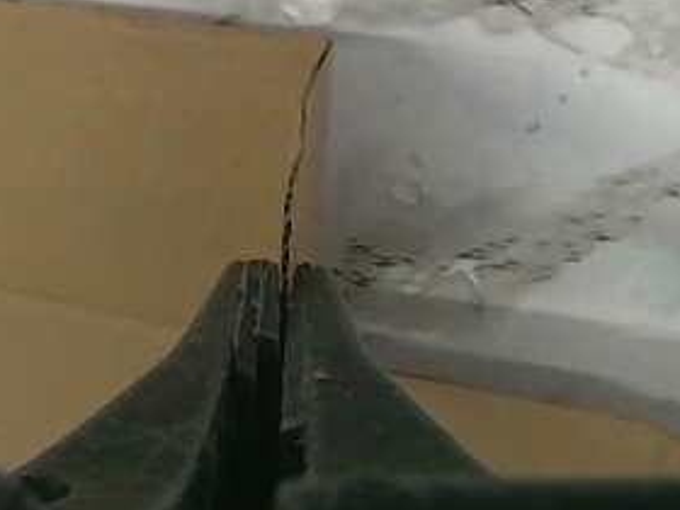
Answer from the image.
1. How far are the spot at pixel (605,256) and the spot at pixel (336,188) from each other (cm)?
5.4 cm.
2. The spot at pixel (44,125) to the spot at pixel (433,270), how far (cm)?
8.3 cm.
3. Estimate depth: the spot at pixel (433,270). [cm]
21.0 cm.
4. Report the depth value at the spot at pixel (122,30). [cm]
20.4 cm.
